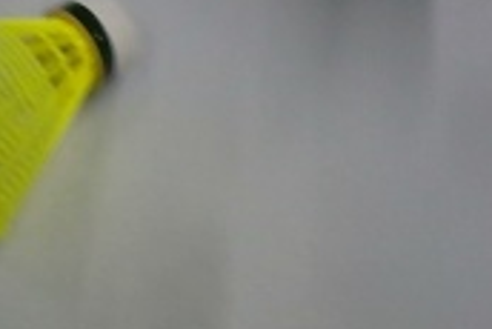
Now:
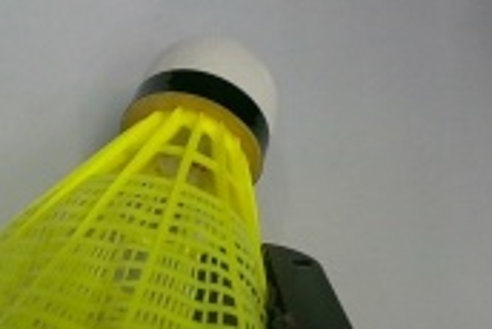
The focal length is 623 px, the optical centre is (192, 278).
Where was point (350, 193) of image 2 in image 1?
[188, 98]
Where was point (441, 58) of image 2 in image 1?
[270, 22]
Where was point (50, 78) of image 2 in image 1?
out of view
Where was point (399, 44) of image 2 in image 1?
[240, 9]
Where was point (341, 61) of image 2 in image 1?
[197, 16]
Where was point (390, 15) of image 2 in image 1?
out of view
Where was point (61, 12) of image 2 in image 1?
out of view
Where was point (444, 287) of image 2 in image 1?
[245, 167]
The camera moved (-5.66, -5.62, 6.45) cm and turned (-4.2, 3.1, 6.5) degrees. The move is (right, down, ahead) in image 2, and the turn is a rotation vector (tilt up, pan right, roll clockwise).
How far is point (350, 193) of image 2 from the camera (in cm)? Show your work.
Same point in image 1: (188, 98)
Lens distortion: small
With the camera's turn undone = (188, 98) rotated by (4.2, -3.1, -6.5) degrees = (130, 50)
Disparity in x = 130 - 350 = -220 px
Pixels from centre = 130 - 192 = -62 px
Depth = (focal length × move right - pixels from centre × move ahead) / disparity = (623 × (-5.66) - (-62) × 6.45) / (-220) = (-3526.18 - (-399.9)) / (-220) = -3126.28 / (-220) = 14.2 cm
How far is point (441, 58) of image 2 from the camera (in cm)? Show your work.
Same point in image 1: (270, 22)
Lens distortion: small
With the camera's turn undone = (270, 22) rotated by (4.2, -3.1, -6.5) degrees = (205, -37)
Disparity in x = 205 - 441 = -236 px
Pixels from centre = 205 - 192 = 13 px
Depth = (focal length × move right - pixels from centre × move ahead) / disparity = (623 × (-5.66) - 13 × 6.45) / (-236) = (-3526.18 - 83.85) / (-236) = -3610.03 / (-236) = 15.3 cm
